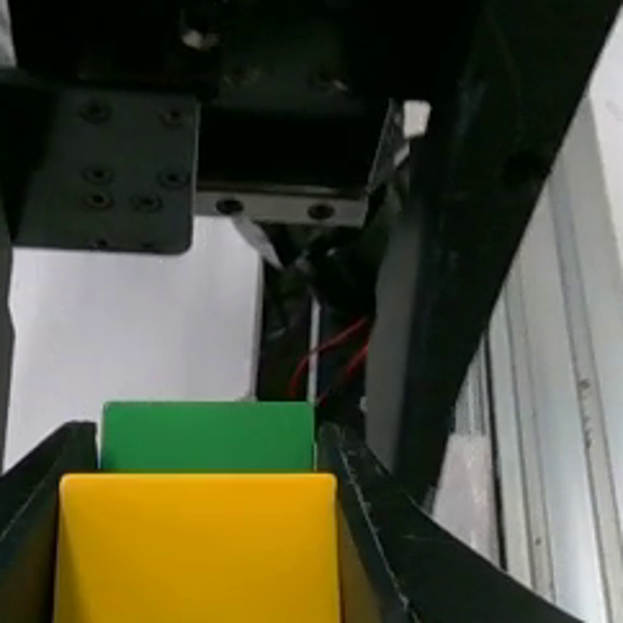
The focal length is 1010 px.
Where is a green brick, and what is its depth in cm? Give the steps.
Location: (209, 436)
Endpoints: (101, 436), (312, 436)
Span in the image = 312 - 101 = 211 px
Actual span ≈ 2.9 cm
Distance = focal length × actual span / span in the image = 1010 × 2.9 / 211 = 13.9 cm
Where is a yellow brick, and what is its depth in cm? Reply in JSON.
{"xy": [194, 559], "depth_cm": 11.2}
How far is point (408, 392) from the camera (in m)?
0.17
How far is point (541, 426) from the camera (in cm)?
45.6
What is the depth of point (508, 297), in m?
0.51
